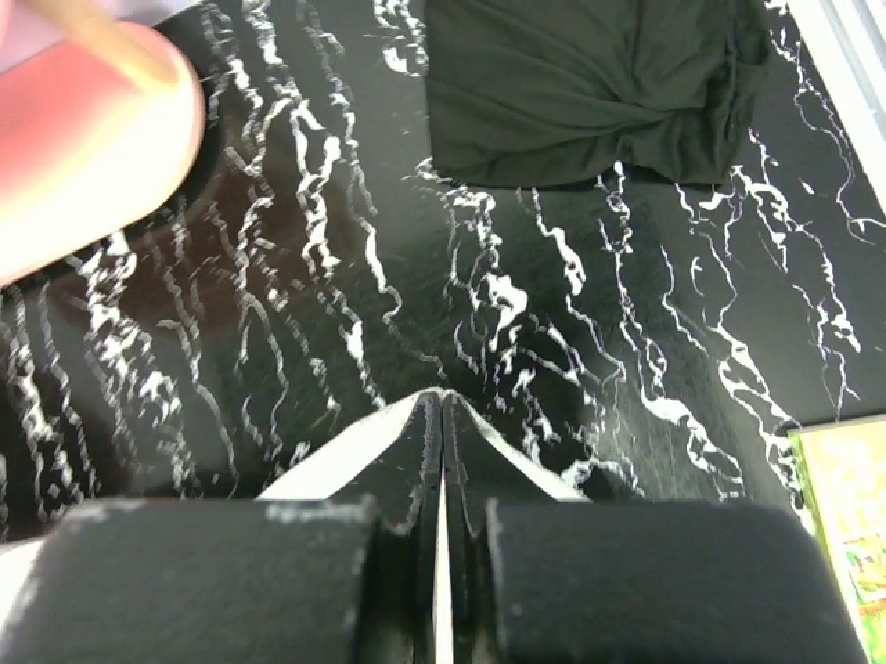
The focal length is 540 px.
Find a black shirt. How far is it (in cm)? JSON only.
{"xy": [595, 83], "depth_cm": 36.0}
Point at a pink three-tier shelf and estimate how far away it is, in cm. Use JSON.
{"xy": [83, 139], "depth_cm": 46.9}
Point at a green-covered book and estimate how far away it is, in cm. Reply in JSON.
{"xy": [852, 512], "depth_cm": 33.3}
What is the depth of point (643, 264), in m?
0.392
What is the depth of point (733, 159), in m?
0.382
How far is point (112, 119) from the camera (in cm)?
46.2
